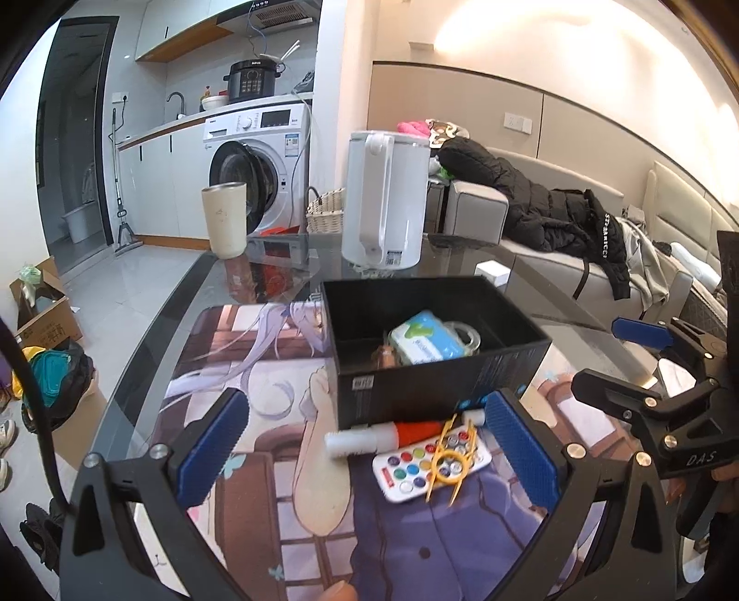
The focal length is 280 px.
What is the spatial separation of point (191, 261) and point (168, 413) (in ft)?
5.37

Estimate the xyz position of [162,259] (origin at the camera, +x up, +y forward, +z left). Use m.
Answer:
(0.325, 1.519, 1.383)

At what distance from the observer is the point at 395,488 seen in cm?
15.9

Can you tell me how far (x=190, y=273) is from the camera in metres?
0.41

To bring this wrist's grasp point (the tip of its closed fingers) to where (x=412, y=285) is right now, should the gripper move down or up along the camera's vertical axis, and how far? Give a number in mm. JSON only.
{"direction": "up", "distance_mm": 57}

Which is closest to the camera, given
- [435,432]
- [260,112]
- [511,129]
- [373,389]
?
[373,389]

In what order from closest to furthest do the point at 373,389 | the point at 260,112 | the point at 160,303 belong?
the point at 373,389 → the point at 260,112 → the point at 160,303

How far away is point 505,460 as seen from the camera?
0.596 ft

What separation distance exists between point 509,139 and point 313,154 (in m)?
1.11

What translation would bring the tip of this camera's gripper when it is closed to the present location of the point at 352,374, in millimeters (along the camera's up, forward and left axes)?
(-4, 29, 9)

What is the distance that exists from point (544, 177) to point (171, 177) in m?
2.25

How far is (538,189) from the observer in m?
1.08

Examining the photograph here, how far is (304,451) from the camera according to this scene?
0.18m

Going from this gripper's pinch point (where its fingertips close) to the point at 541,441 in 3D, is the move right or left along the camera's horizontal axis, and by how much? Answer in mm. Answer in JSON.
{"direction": "right", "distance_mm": 53}

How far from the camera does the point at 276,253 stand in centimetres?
49.2

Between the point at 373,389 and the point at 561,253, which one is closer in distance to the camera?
the point at 373,389

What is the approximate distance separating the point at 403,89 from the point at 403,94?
2.8 cm

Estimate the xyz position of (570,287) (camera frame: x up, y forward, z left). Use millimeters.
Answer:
(78, 906, -789)

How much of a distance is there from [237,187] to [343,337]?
0.33 metres

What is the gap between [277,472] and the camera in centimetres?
16.7

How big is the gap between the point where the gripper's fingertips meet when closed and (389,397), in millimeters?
56

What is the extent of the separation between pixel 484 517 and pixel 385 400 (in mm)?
113

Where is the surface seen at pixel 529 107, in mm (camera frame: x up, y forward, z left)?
(1160, 1141, -931)

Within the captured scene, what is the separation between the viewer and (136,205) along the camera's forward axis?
1536 millimetres

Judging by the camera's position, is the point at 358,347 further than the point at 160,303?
No

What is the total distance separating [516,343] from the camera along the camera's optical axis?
23.9 cm
